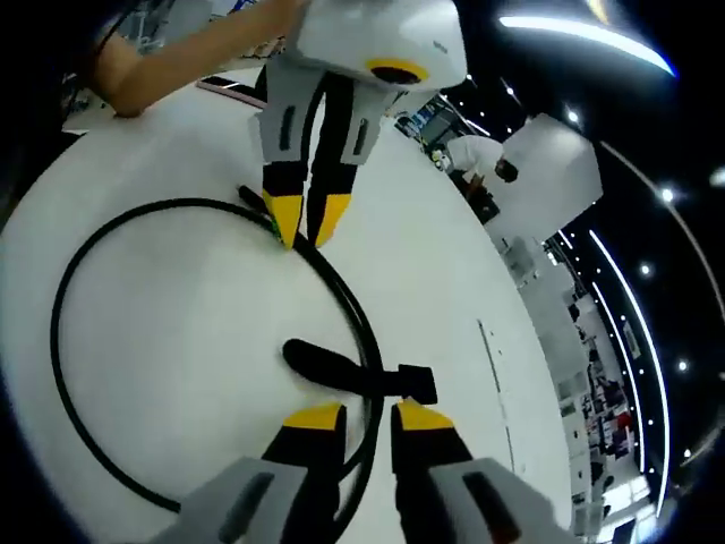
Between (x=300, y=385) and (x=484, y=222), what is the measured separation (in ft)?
9.60

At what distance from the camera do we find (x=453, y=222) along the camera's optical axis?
614mm

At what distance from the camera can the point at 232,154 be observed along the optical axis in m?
0.19

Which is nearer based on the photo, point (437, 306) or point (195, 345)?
point (195, 345)

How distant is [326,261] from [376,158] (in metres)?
0.41

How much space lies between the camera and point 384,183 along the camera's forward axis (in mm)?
411

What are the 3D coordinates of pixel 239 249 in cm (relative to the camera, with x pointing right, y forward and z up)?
(-8.8, 14.8, 2.7)

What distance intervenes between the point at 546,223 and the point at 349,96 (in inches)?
134.67

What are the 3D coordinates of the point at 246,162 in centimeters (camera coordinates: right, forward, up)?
(-12.3, 19.9, 13.0)

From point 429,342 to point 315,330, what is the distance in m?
0.13

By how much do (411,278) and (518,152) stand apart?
3376 millimetres

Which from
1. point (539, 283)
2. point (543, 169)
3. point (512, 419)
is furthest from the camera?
point (543, 169)

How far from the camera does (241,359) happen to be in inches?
4.44

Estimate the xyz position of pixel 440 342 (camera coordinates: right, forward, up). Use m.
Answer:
(0.080, 0.245, -0.059)

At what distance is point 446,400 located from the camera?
0.663ft

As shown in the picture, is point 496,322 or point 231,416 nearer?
point 231,416

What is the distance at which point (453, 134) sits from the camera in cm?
475.3

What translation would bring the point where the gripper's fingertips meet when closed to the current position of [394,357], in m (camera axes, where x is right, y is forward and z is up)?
(0.012, 0.062, -0.001)

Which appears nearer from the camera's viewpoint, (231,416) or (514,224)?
(231,416)

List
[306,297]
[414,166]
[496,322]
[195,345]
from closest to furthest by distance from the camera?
[195,345], [306,297], [496,322], [414,166]

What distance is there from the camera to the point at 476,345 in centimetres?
30.7

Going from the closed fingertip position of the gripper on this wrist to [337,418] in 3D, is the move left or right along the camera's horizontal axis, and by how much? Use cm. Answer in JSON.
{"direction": "left", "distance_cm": 2.4}

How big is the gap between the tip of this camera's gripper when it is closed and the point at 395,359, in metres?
0.06

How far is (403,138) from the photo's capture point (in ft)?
3.61

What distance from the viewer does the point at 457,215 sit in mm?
721

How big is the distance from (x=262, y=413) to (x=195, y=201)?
0.15 m

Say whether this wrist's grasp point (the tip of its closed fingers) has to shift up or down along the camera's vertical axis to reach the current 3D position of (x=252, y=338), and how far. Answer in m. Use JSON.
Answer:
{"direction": "up", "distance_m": 0.027}
